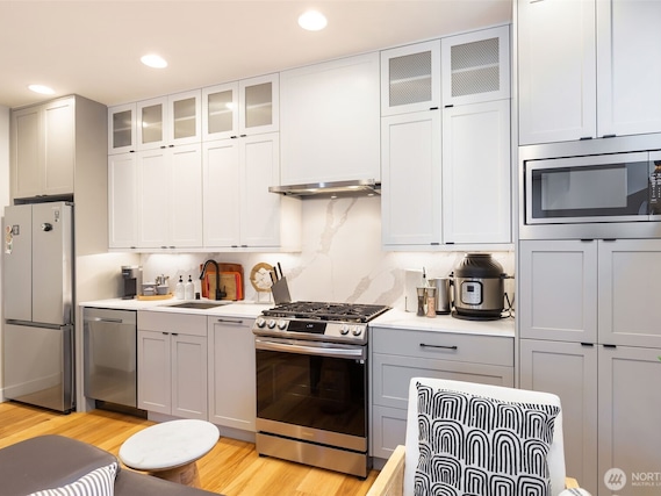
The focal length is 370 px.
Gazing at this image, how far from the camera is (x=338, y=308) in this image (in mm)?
2624

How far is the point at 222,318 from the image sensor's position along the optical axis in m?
2.71

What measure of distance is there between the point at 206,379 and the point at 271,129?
192cm

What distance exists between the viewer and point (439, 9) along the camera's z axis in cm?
210

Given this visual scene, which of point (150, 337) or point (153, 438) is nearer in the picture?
point (153, 438)

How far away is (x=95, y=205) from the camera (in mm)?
3403

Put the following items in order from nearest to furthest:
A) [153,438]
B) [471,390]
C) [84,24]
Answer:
[471,390], [153,438], [84,24]

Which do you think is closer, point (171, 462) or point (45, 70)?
point (171, 462)

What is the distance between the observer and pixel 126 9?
2.10m

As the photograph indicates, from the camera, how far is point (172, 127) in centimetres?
326

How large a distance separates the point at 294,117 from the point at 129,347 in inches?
88.1

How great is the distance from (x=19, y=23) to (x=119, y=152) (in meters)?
1.32

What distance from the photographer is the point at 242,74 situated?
9.59ft

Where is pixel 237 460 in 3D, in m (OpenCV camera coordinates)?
(-0.61, 1.39, 2.47)

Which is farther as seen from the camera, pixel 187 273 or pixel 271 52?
pixel 187 273

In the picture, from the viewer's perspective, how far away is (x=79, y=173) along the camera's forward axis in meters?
3.27

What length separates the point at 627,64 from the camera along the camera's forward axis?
171 centimetres

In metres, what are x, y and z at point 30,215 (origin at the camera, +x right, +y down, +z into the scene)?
(-2.59, -0.28, 3.30)

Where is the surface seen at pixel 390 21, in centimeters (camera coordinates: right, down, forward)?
(36, -135, 222)

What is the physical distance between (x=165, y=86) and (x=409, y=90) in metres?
2.01

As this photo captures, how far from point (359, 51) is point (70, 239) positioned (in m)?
2.79

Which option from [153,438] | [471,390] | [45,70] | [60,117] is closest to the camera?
[471,390]

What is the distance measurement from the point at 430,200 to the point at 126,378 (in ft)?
9.03
